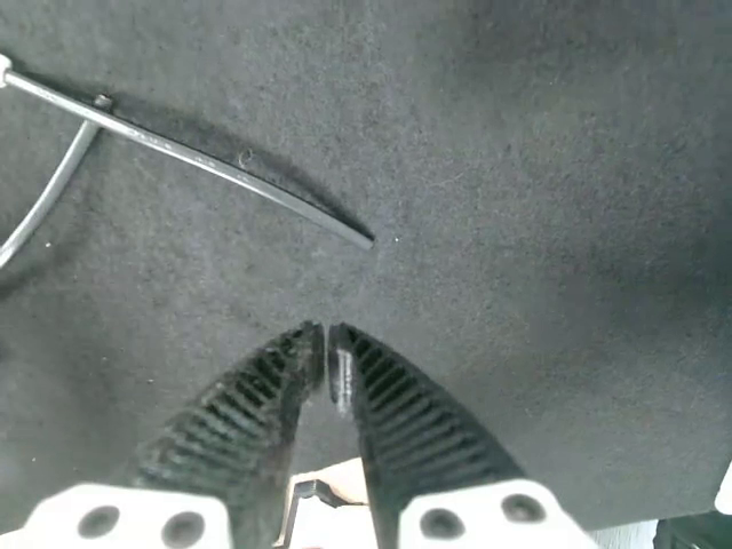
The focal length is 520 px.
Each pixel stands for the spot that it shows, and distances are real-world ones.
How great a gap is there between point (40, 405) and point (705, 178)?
0.938ft

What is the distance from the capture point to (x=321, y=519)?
0.887ft

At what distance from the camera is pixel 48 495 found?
279 millimetres

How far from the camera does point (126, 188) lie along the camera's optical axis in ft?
0.596

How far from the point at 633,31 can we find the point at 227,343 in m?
0.180

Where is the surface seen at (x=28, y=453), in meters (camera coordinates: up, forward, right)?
(-0.094, 0.260, -0.166)

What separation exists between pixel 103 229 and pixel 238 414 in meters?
0.124

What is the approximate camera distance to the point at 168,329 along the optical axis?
0.214 m

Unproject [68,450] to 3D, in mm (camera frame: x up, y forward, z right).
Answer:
(-91, 258, -144)

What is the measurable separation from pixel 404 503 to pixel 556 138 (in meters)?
0.129

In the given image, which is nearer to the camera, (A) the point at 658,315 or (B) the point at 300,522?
(A) the point at 658,315

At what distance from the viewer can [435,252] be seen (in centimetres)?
19.0

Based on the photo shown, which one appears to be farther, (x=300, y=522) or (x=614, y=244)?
(x=300, y=522)

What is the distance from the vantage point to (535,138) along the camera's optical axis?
16.6cm

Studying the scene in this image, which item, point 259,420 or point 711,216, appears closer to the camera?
point 259,420

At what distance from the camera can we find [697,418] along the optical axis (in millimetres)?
227

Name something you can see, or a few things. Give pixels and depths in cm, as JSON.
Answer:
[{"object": "thin black lead", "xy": [228, 169], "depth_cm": 17.6}]

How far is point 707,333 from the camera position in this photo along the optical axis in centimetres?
20.3
